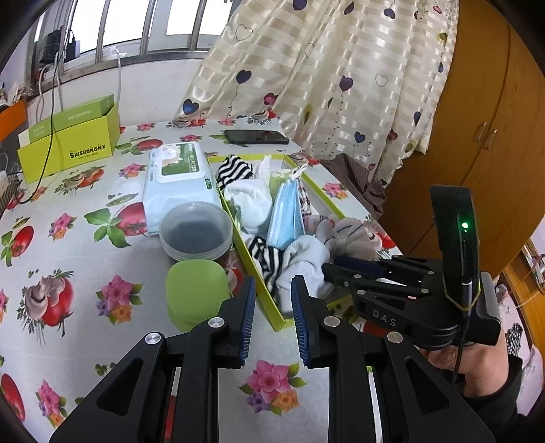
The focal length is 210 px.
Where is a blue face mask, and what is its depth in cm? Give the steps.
Position in the image: (286, 215)
Endpoints: (272, 211), (301, 217)
Size in the image = sqrt((301 - 272)**2 + (217 - 211)**2) = 30 px
Physical size ~ 3.4 cm
Distance from the camera = focal length * physical size / size in the image = 210 * 3.4 / 30 = 23.8 cm
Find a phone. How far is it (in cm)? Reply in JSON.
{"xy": [255, 136], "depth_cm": 50.0}
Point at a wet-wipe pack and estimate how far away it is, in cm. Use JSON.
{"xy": [179, 174], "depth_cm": 22.8}
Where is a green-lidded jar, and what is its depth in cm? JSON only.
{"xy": [196, 290], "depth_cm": 14.0}
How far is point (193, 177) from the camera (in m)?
0.231
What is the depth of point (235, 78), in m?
0.445
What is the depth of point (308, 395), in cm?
14.5
